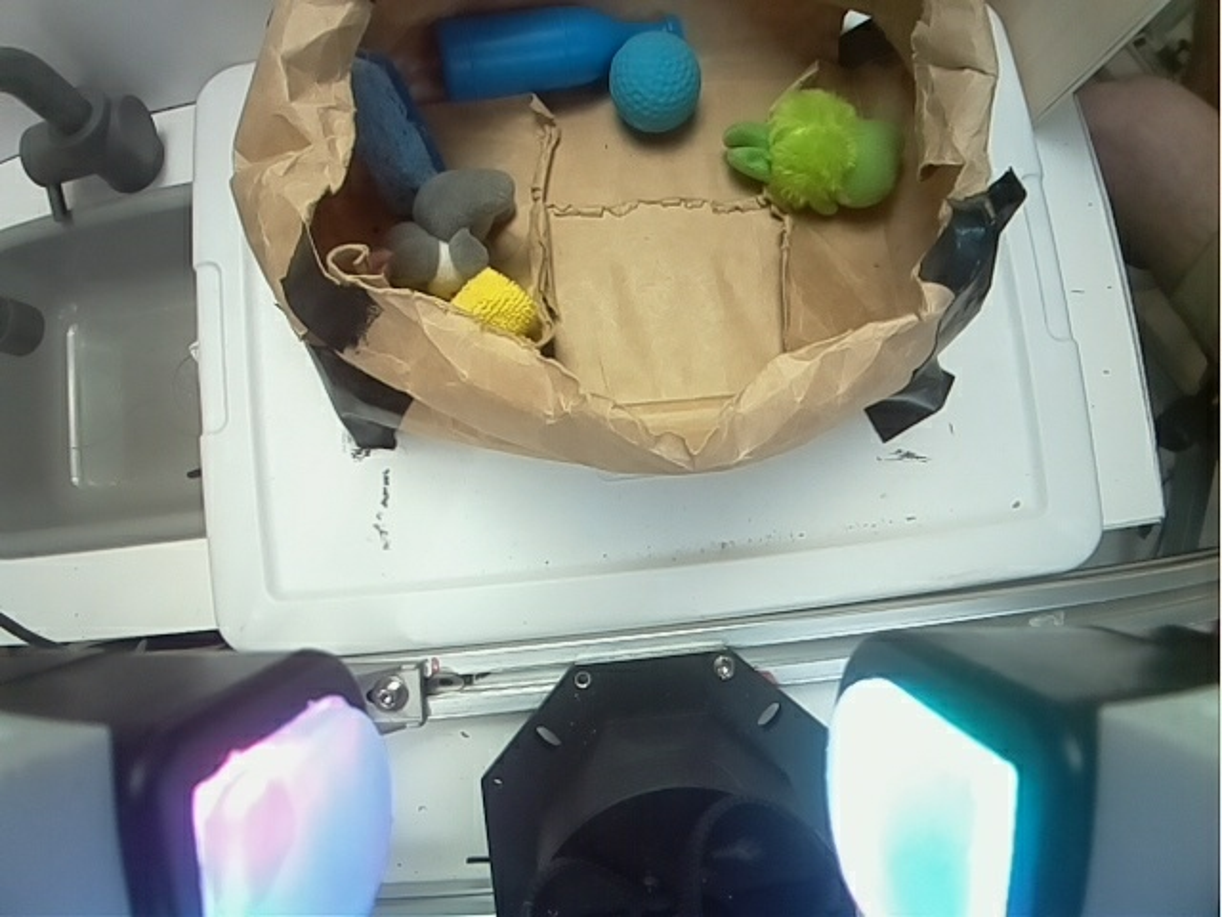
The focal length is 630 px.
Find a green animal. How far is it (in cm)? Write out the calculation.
Position in the image: (818, 153)
Opposite edges: (753, 122), (888, 193)
Size in the image = √((888 − 753)² + (193 − 122)²) = 153 px
Real size ≈ 6.5 cm
Distance from the camera = focal length × real size ÷ size in the image = 630 × 6.5 ÷ 153 = 26.8 cm
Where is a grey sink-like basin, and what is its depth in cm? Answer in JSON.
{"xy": [96, 421], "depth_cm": 34.6}
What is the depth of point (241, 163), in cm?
19.3
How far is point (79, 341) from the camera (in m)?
0.350
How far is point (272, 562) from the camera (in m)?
0.282
